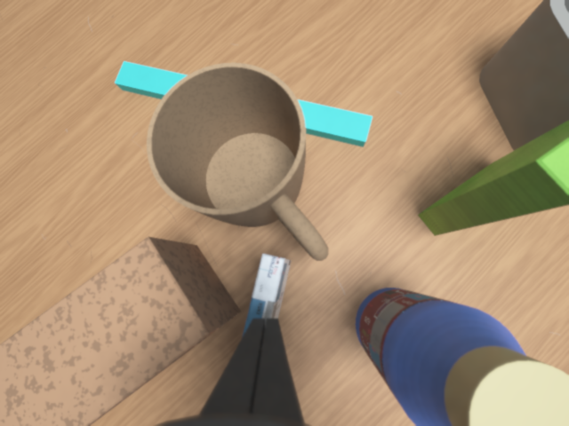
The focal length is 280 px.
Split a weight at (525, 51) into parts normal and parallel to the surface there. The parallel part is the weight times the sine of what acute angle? 90°
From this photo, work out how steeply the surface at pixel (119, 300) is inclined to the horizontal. 0°
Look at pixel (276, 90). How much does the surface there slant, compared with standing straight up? 1°
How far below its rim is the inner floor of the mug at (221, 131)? 6.5 centimeters
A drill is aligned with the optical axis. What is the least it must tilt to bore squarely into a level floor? 11°
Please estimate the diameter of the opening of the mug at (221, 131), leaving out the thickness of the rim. 7.1 centimeters
